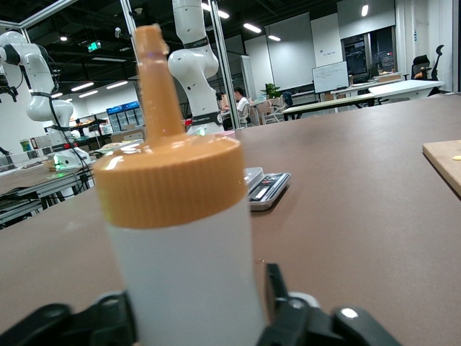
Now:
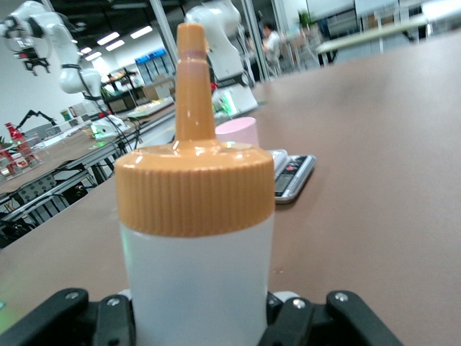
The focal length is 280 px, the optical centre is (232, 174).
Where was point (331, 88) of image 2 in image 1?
[298, 133]
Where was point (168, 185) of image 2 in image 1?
moved
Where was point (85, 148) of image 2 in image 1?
[42, 178]
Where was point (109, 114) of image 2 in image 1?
[75, 147]
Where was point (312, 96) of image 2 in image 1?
[282, 138]
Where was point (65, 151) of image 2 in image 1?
[18, 181]
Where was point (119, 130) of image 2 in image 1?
[83, 163]
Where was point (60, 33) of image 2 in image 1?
[37, 62]
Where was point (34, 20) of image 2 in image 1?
[11, 47]
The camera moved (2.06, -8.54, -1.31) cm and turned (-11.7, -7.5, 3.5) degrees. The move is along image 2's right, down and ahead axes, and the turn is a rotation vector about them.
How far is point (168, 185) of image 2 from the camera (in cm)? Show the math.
Match in image 1: it moved, so can't triangulate
Estimated depth ≈ 7.2 cm
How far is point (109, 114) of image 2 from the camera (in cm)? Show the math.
Match in image 1: (75, 147)
Lens distortion: small
Without the rotation = (75, 147) rotated by (11.7, 7.5, -3.5) degrees = (112, 99)
Disparity in y = 99 - 114 = -15 px
Pixels from centre = 99 - 174 = -75 px
Depth = (focal length * move down - pixels from centre * move ahead) / disparity = (280 * (-8.54) - (-75) * (-1.31)) / (-15) = (-2391.2 - 98.25) / (-15) = -2489.45 / (-15) = 166.0 cm
